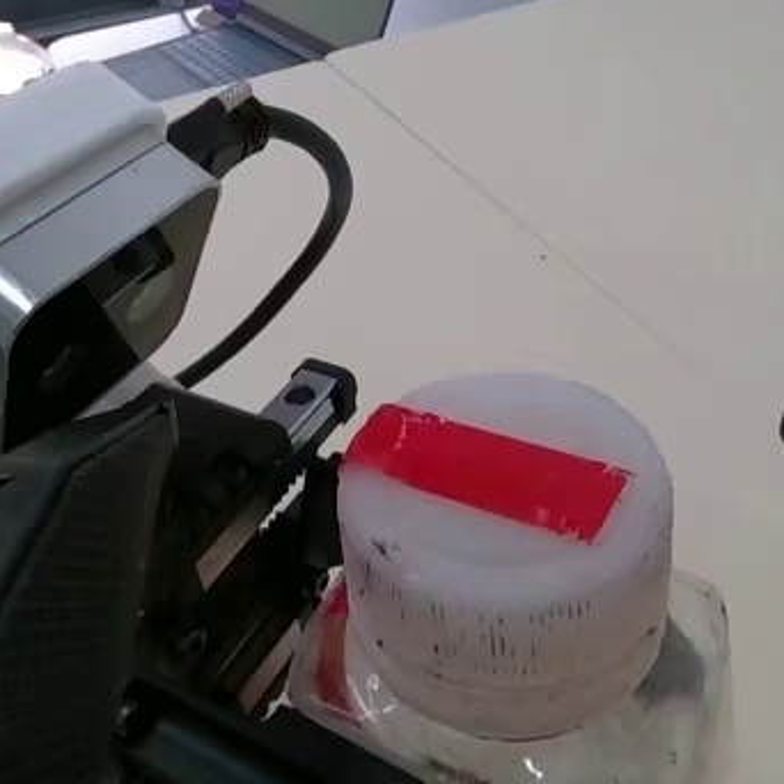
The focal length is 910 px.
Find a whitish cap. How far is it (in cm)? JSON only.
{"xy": [500, 505], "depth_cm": 10.0}
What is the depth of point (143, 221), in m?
0.119
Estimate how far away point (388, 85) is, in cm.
63.5
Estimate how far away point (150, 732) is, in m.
0.130
